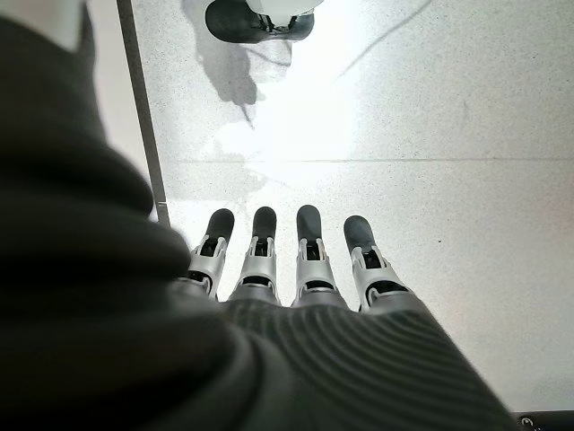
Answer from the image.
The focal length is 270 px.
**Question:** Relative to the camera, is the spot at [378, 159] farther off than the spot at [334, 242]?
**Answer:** No.

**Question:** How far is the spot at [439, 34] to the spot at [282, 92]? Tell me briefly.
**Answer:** 27.0 centimetres or so.

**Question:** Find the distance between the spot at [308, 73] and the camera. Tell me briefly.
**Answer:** Roughly 48.0 centimetres from the viewpoint.

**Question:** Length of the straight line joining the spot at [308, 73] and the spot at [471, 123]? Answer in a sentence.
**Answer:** They're about 30.5 centimetres apart.

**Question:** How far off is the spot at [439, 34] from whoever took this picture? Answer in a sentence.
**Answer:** The depth is 43.2 centimetres.

